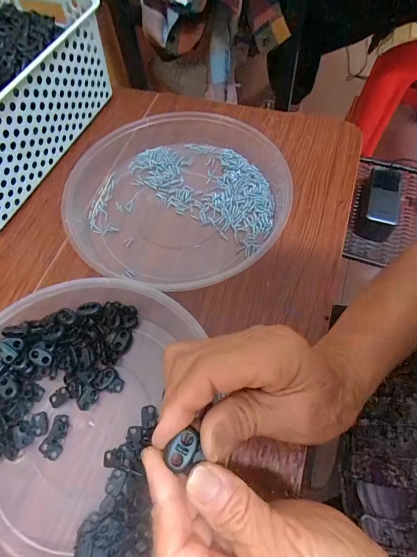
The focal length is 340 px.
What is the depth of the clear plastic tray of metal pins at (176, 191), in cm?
37.7
